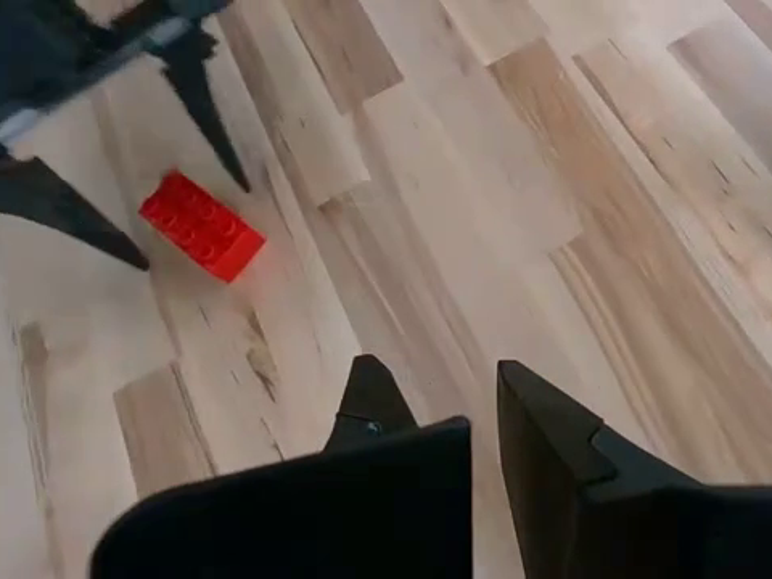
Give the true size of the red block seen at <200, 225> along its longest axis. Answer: That's around 6.4 cm.
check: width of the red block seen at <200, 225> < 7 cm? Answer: yes
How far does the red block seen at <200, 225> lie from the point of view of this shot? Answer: About 27.4 cm.
